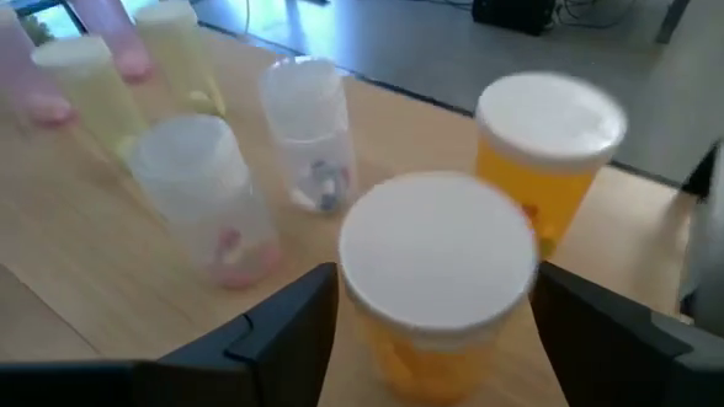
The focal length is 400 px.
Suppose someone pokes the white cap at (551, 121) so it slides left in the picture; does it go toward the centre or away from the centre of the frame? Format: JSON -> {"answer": "toward the centre"}
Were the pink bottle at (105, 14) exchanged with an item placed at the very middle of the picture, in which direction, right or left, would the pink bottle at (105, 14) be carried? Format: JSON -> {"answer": "right"}
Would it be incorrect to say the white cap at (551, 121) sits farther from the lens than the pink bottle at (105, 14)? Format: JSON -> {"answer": "yes"}
